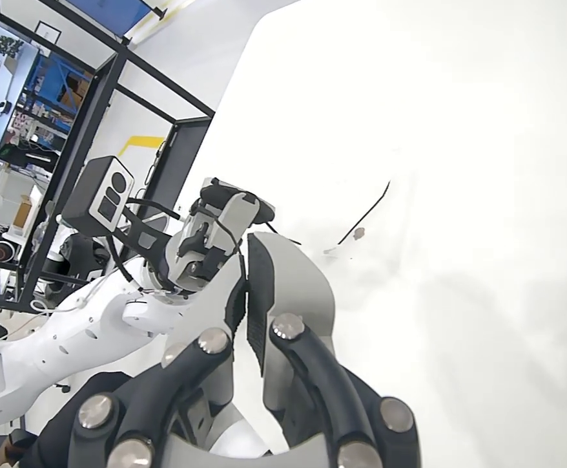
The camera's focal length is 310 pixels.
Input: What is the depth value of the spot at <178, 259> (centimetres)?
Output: 26.6 centimetres.
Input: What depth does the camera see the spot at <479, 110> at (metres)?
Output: 0.288 metres.
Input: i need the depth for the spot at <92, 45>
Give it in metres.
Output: 3.541 metres.
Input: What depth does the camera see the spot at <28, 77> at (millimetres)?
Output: 3066 millimetres.
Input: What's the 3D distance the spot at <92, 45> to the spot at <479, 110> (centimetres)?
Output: 469.3 centimetres.
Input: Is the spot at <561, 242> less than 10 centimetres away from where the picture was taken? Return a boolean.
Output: False
